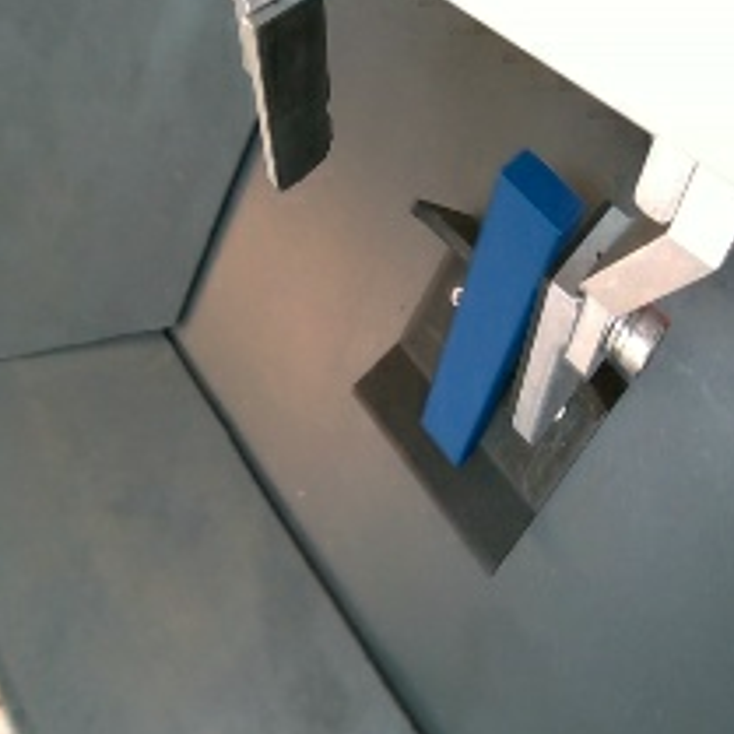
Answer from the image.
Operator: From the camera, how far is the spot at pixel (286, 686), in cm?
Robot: About 38.5 centimetres
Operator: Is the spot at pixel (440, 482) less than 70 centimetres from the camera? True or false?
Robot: True
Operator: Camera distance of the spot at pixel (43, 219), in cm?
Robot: About 43.3 centimetres
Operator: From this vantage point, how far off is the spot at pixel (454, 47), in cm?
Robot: About 33.6 centimetres
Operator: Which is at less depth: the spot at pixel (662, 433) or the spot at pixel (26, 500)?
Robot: The spot at pixel (662, 433)
